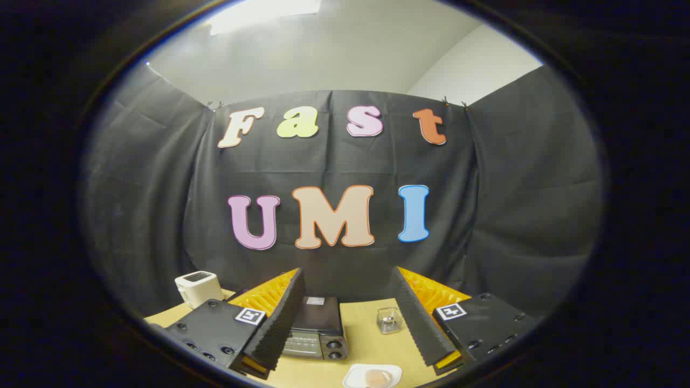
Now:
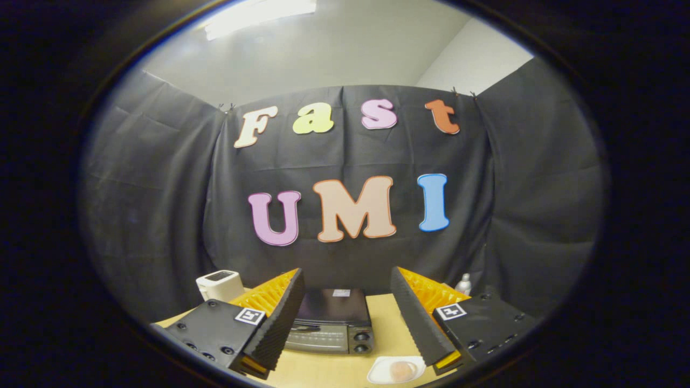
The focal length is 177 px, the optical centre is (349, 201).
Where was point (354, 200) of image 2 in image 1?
[333, 208]
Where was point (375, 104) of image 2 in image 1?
[362, 110]
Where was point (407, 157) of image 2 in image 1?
[389, 167]
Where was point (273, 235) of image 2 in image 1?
[251, 238]
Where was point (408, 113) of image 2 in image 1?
[395, 121]
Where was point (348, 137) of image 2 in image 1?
[332, 143]
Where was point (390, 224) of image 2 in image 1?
[368, 234]
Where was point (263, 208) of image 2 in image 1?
[242, 211]
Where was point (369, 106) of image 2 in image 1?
[356, 112]
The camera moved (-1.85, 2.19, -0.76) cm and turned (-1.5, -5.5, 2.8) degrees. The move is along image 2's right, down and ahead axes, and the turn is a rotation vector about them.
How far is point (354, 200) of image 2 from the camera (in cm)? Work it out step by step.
Match in image 1: (333, 208)
Lens distortion: small
Without the rotation = (333, 208) rotated by (1.5, 5.5, -2.8) degrees = (350, 204)
Shift in x = 350 - 354 = -4 px, too small to triangulate
Estimated depth ≈ 80.6 cm
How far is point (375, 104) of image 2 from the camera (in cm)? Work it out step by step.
Match in image 1: (362, 110)
Lens distortion: too large to triangulate
Estimated depth ≈ 87.6 cm
